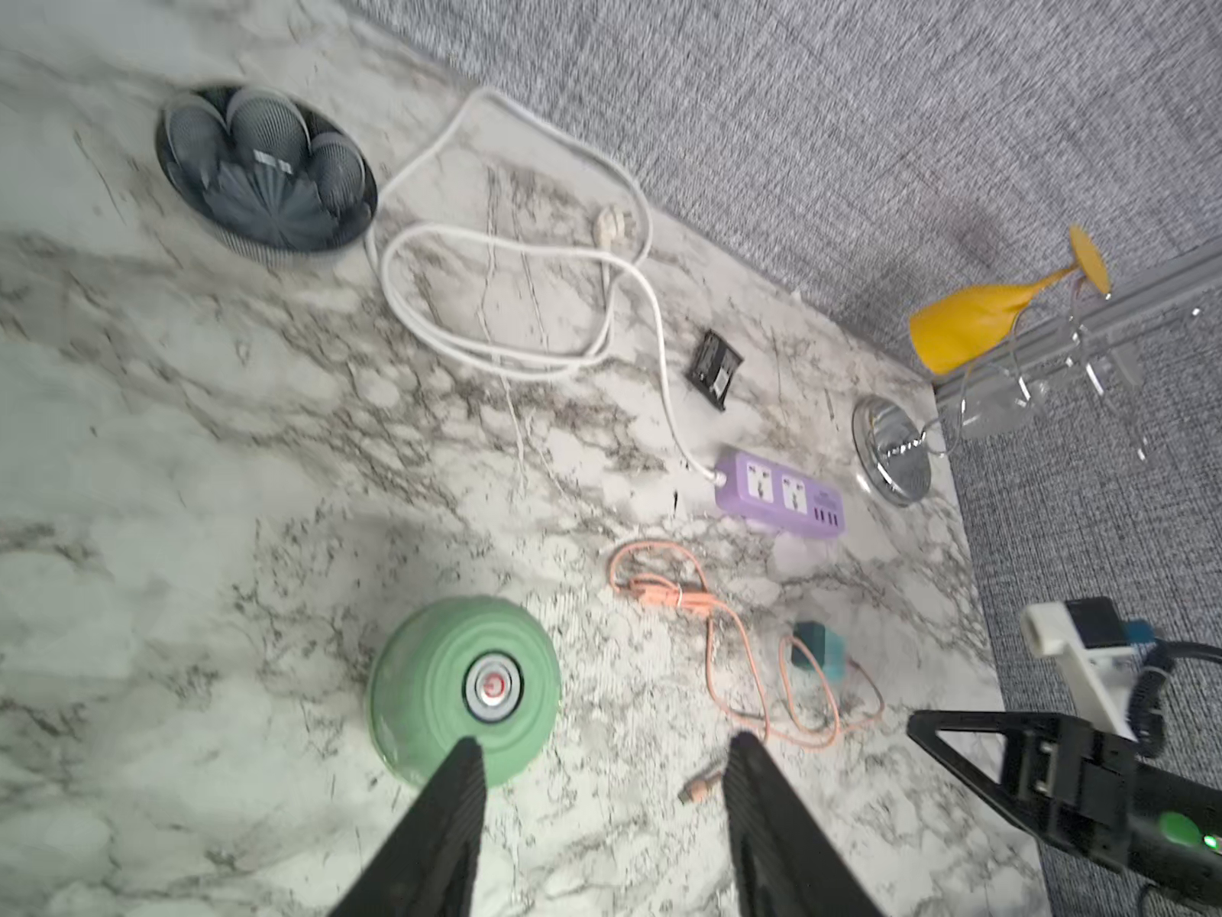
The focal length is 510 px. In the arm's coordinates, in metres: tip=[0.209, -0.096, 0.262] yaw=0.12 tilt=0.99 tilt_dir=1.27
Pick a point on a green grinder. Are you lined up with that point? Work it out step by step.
Green grinder: pixel (461, 691)
Going straight down, the gripper lands at: (408, 724)
Gap right in the image ≈ 0.018 m
Gap up in the image ≈ 0.012 m
Image right, in the arm's axes = (cos(yaw), sin(yaw)) = (cos(0.12), sin(0.12)) = (0.993, 0.120)
Image up, in the arm's axes = (-sin(yaw), cos(yaw)) = (-0.120, 0.993)
Move = gap right · image right + gap up · image up = 0.018 · (0.993, 0.120) + 0.012 · (-0.120, 0.993) = (0.016, 0.014) m
New position = tip + move = (0.209, -0.096) + (0.016, 0.014) = (0.225, -0.082) m
Distance to move = √(0.016² + 0.014²) = 0.021 m
Lined up (within 0.02 m)? 0.021 ≥ 0.02, so no
